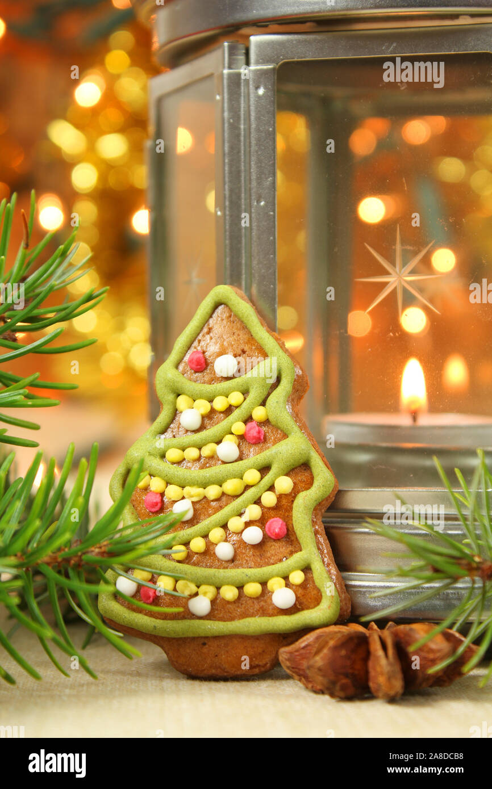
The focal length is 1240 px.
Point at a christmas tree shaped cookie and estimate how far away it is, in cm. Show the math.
Position in the image: (229, 503)
Endpoints: (229, 674), (232, 289)
Span in the image = sqrt((232 - 229)^2 + (674 - 289)^2) = 385 px
Real span: about 7.4 cm
Distance from the camera = focal length * real span / span in the image = 1240 * 7.4 / 385 = 23.8 cm
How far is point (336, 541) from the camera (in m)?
0.25
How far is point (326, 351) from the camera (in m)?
0.26
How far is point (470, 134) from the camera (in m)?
0.25
